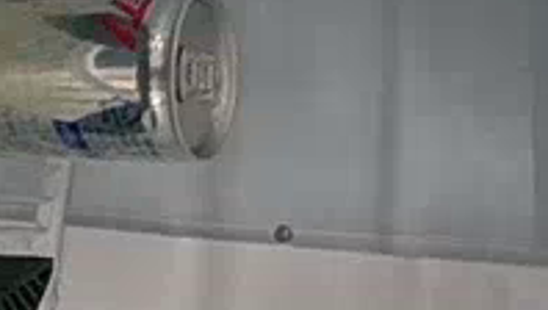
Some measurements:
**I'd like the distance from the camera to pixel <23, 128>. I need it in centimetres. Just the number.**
17.2

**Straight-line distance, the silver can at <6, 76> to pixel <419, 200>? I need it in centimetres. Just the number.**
21.5

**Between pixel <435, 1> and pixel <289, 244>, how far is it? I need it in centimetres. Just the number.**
15.3

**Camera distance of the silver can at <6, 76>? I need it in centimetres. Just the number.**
16.7

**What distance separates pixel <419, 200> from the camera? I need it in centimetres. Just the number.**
31.5

